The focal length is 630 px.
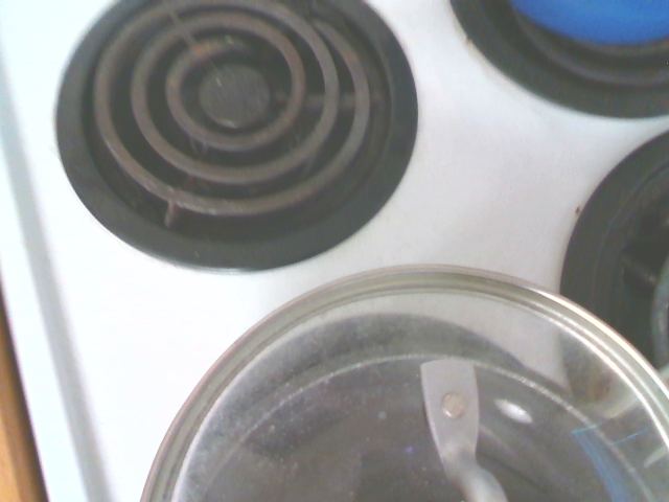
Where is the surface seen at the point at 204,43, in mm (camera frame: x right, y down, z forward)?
(-69, -106, 336)

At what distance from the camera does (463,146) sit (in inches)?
13.30

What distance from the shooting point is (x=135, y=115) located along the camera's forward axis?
32.0cm

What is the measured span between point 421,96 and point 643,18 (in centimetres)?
12.1

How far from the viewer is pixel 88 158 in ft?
1.034

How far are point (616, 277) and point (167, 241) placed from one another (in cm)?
22.2

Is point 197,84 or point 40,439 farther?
point 197,84

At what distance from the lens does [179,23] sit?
0.337 metres

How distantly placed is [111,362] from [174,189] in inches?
3.39

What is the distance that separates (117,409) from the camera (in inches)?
11.41

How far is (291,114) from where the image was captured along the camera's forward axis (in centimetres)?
32.8

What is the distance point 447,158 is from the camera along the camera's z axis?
1.101ft

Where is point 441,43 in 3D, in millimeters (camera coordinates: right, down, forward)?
(59, -112, 353)

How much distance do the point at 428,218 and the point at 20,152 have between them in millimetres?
206

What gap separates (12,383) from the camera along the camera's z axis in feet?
0.944

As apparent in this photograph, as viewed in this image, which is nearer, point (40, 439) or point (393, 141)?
point (40, 439)
